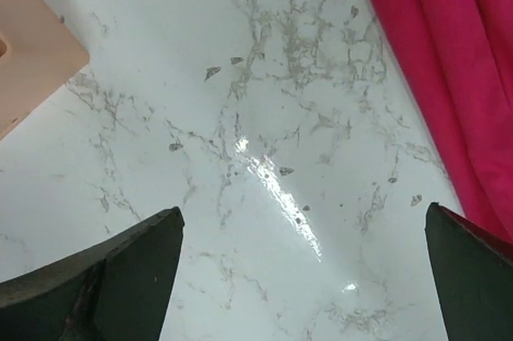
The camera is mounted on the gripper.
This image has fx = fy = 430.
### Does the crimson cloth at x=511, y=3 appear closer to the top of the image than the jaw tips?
yes

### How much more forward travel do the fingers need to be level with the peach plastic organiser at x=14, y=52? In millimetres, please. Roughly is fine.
around 107 mm

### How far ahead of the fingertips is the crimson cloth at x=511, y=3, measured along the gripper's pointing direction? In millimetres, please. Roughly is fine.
around 188 mm

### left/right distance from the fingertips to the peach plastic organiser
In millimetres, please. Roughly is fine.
left: 153 mm

